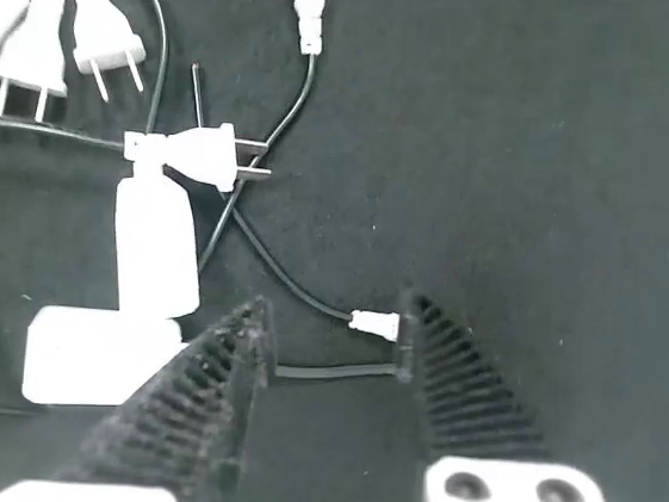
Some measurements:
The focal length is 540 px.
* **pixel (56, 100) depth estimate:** 0.19 meters.
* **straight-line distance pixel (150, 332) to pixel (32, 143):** 0.08 meters.
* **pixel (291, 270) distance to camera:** 0.23 meters.
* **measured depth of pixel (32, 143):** 0.19 meters.
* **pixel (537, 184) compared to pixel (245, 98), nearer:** Pixel (245, 98).
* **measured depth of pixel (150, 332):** 0.19 meters.
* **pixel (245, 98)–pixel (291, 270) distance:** 0.07 meters.
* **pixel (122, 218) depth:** 0.18 meters.
